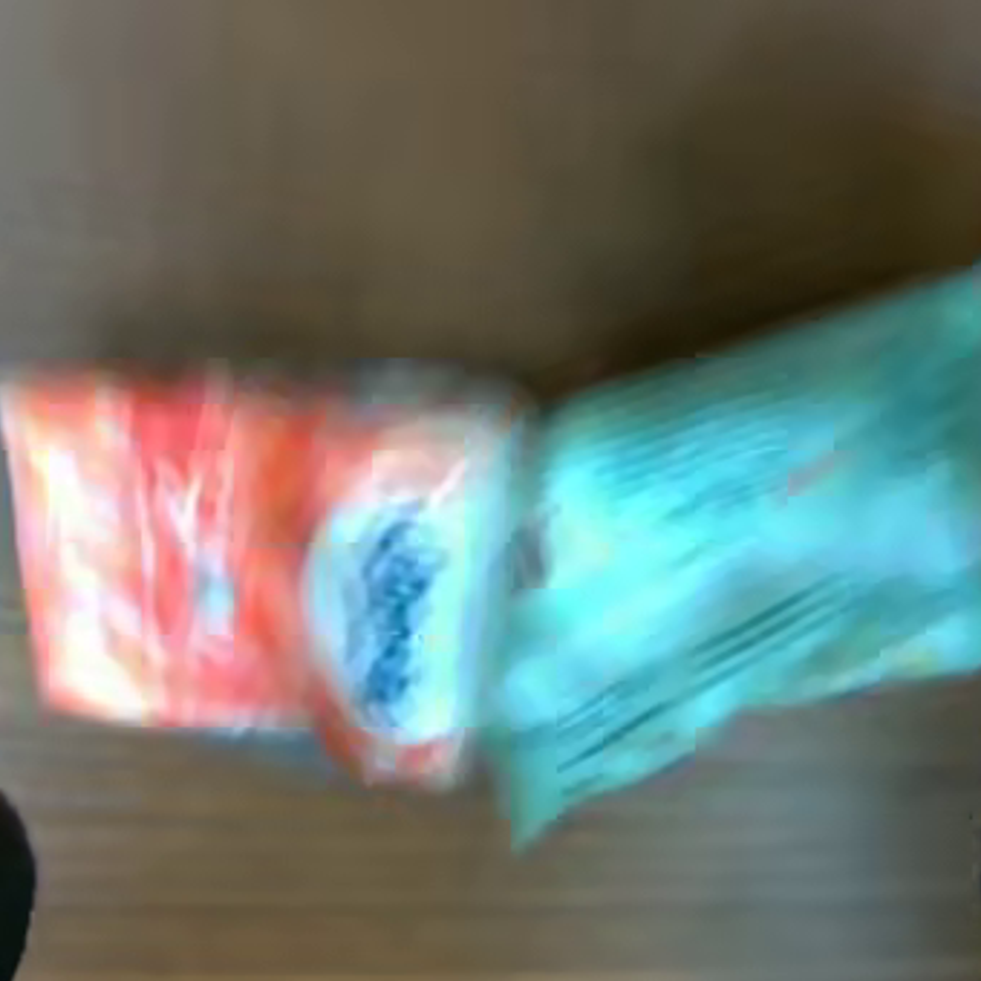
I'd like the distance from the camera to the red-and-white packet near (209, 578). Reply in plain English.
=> Somewhere near 13.7 cm.
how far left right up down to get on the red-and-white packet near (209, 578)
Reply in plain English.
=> 4.4 cm to the left and 0.3 cm up, then it's aligned.
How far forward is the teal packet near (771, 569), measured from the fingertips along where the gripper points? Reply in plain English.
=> The teal packet near (771, 569): 7.5 cm.
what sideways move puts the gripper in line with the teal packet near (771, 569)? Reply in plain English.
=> About 4.6 cm to the right.
